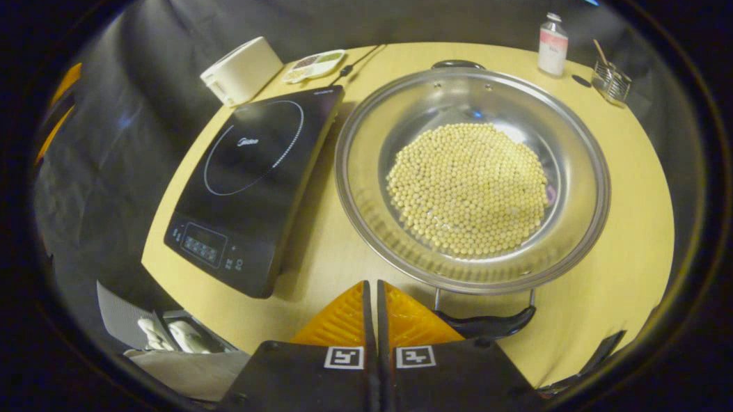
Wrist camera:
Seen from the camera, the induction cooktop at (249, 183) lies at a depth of 24.0 centimetres.
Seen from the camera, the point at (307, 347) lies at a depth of 6.6 centimetres.
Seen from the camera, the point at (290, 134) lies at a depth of 26.8 centimetres.
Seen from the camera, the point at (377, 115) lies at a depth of 23.4 centimetres.
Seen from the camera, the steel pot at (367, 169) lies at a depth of 24.0 centimetres.
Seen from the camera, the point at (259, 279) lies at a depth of 18.4 centimetres.
